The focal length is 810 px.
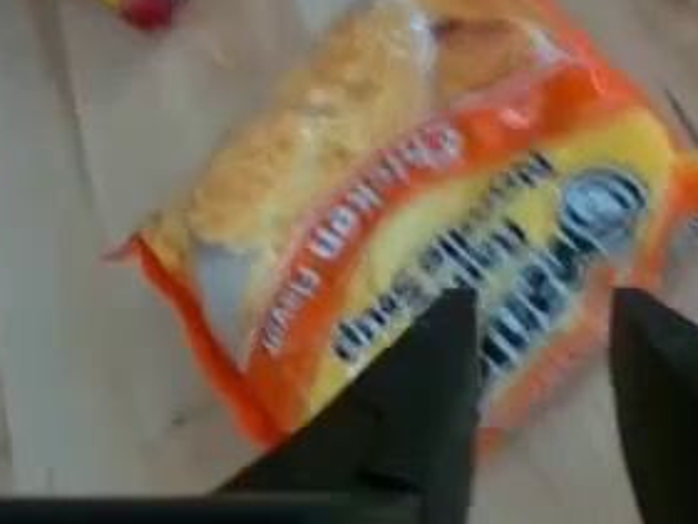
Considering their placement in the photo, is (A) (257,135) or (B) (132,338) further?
(B) (132,338)

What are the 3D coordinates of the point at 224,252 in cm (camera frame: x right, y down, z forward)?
(-3.0, -0.3, 20.9)

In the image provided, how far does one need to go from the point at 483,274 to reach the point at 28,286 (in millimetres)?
164

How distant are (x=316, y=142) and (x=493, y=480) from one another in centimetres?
9.5

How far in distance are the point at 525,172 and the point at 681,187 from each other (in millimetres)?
36

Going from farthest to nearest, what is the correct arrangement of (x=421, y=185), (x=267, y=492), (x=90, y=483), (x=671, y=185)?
(x=90, y=483) → (x=421, y=185) → (x=671, y=185) → (x=267, y=492)

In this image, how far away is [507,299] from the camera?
7.09 inches

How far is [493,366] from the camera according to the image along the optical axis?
7.09 inches

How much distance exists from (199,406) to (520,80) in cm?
12.9

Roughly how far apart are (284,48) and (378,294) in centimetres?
10.2

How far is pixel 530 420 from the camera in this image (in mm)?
200

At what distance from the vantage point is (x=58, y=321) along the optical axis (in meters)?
0.273

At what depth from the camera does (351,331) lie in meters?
0.193

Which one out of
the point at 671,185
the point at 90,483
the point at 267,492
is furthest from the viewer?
the point at 90,483

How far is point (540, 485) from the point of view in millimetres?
196

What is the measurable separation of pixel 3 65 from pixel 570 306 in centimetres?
23.2

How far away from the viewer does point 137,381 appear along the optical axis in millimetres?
255

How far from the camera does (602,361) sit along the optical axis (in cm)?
19.4

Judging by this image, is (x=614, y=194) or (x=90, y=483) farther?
(x=90, y=483)

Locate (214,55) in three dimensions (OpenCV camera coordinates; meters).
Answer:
(-0.042, -0.067, 0.268)

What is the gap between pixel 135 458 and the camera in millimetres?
250

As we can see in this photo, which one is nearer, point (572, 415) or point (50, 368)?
point (572, 415)

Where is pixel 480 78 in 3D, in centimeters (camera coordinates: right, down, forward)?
(3.2, -4.5, 19.3)
